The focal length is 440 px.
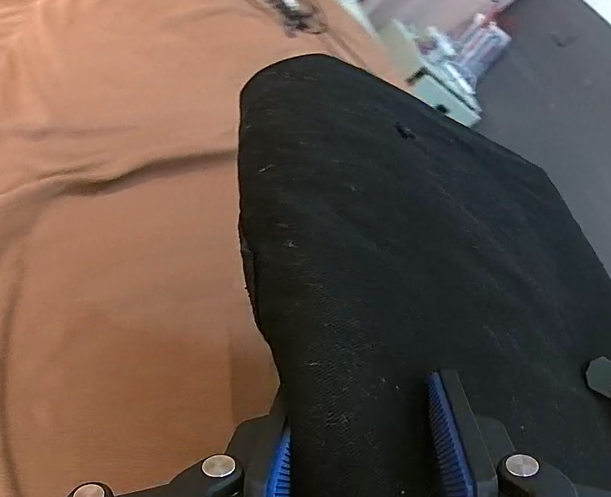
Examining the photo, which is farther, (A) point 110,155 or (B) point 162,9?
(B) point 162,9

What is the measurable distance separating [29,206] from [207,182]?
158 mm

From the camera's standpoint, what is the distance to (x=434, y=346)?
132mm

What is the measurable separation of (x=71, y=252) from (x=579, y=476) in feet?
0.98

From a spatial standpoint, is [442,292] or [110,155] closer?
[442,292]

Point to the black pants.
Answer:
(397,235)

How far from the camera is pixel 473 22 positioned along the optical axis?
1498 millimetres

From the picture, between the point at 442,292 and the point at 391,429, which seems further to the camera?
the point at 442,292

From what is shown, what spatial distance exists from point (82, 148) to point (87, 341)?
15.8cm

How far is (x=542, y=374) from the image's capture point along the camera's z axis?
0.15m

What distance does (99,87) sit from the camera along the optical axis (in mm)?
366

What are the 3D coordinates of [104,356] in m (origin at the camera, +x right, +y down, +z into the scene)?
(-0.121, 0.062, 0.239)

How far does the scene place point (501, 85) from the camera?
61.52 inches

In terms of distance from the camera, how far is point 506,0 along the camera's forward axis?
1.47 m

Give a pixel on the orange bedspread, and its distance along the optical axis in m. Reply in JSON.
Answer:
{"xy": [3, 128], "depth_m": 0.276}

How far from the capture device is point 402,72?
144.9 cm

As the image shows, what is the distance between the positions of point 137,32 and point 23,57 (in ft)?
0.50

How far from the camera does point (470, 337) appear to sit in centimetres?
14.3

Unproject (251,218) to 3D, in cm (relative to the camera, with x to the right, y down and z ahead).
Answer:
(-1.7, -0.9, 13.5)
